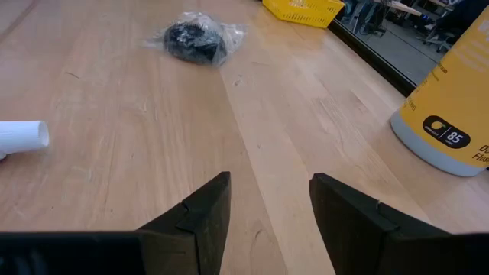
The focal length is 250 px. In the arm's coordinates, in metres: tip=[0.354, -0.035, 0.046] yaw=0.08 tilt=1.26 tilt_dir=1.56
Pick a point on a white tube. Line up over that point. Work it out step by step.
White tube: pixel (24, 134)
Spot straight below the gripper: (239, 243)
Gap right in the picture ~ -0.125 m
Gap up in the picture ~ 0.030 m
Picture right, in the arm's axes = (cos(yaw), sin(yaw)) = (cos(0.08), sin(0.08)) = (0.997, 0.080)
Picture up, in the arm's axes = (-sin(yaw), cos(yaw)) = (-0.080, 0.997)
Move = gap right * picture right + gap up * picture up = -0.125 * (0.997, 0.080) + 0.030 * (-0.080, 0.997) = (-0.127, 0.020) m
New position = tip + move = (0.354, -0.035) + (-0.127, 0.020) = (0.227, -0.015) m
Length of the move = sqrt((-0.127)**2 + 0.020**2) = 0.129 m
Lined up before moving (within 0.02 m)? 0.129 >= 0.02, so no
